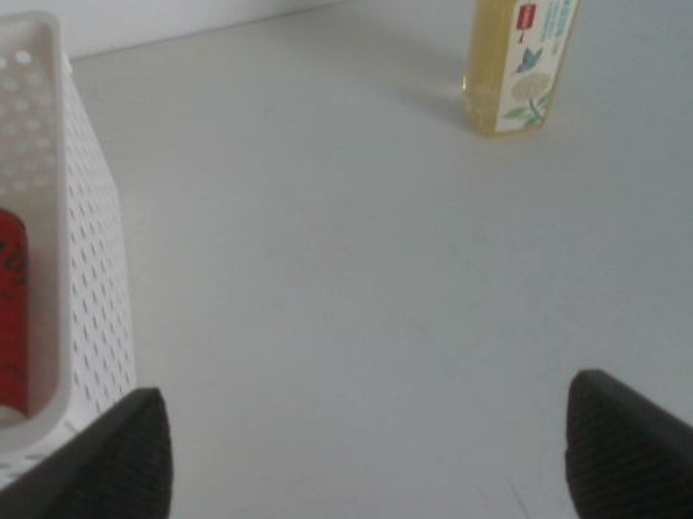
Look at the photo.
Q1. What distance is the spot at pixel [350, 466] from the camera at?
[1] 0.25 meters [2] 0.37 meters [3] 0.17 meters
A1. 2

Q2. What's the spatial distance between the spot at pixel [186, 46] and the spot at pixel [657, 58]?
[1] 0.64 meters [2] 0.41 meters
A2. 2

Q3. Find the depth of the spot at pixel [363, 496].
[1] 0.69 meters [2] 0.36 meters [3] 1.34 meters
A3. 2

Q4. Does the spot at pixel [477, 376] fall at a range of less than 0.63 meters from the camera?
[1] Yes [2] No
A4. 1

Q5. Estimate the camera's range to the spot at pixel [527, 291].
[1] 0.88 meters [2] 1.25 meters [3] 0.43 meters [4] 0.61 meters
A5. 3

